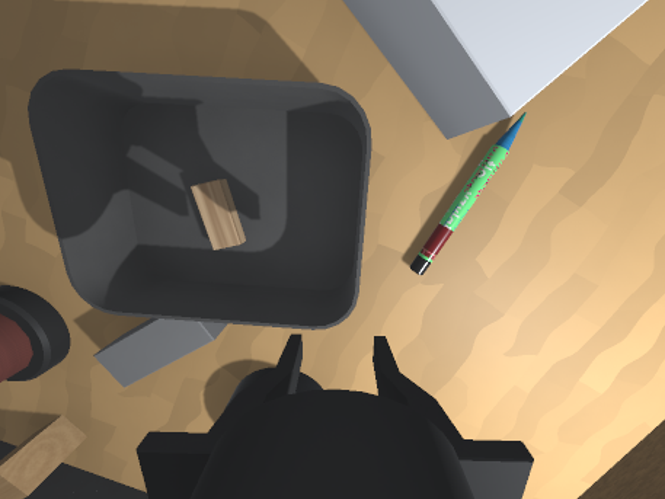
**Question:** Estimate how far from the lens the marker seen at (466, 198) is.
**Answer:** roughly 18.5 centimeters

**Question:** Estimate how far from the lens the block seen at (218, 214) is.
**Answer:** roughly 19.6 centimeters

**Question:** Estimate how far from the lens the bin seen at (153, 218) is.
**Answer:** roughly 21.5 centimeters

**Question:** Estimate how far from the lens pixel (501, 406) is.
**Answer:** roughly 24.6 centimeters

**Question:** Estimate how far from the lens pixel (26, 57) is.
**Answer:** roughly 19.1 centimeters

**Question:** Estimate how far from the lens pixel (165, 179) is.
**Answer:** roughly 20.5 centimeters

